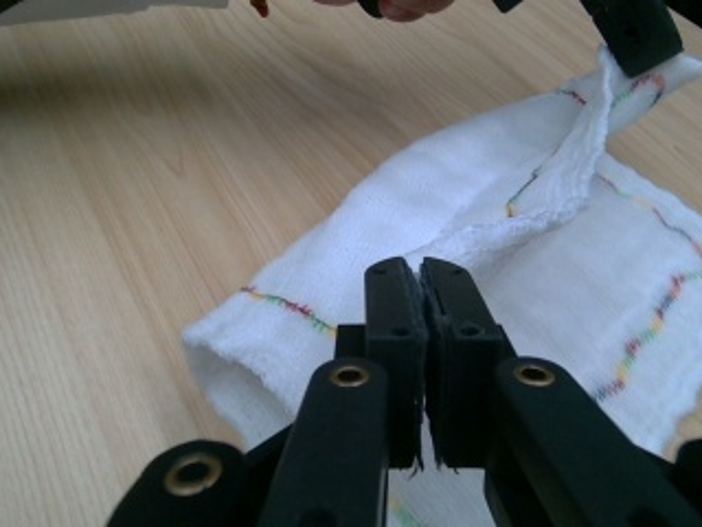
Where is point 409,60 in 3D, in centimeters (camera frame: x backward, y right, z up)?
(-32.3, 4.0, 13.8)

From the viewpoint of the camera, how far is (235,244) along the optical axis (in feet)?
0.718

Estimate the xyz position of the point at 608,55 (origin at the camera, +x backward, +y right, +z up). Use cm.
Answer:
(-21.3, 11.9, 9.6)

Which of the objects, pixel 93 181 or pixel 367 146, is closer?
pixel 93 181

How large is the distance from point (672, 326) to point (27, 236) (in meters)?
0.298

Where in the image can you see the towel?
[525,209]

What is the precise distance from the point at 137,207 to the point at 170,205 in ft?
0.047

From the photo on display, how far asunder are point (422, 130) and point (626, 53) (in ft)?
0.365

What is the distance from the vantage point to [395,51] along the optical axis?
1.071ft

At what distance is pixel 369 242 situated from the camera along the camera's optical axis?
209 millimetres

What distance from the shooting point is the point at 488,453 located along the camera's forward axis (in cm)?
7.7

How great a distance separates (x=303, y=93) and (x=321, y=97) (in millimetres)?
11

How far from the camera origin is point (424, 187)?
0.745 feet

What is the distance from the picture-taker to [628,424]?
0.190 m

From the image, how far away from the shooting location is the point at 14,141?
23.8 cm

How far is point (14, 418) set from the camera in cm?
16.7

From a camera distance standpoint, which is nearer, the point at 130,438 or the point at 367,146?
the point at 130,438
